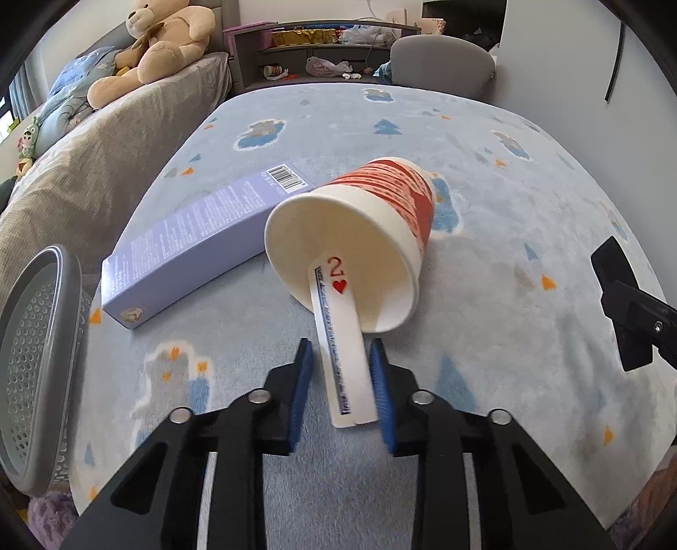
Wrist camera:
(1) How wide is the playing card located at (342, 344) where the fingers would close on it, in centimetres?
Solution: 1.9 centimetres
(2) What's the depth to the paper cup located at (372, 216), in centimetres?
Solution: 8.0 centimetres
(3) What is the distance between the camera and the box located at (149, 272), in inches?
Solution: 4.5 inches
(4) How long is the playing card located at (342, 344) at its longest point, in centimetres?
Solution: 7.8 centimetres
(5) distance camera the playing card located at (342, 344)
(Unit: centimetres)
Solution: 11.2 centimetres
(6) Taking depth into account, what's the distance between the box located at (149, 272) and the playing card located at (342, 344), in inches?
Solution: 4.3 inches
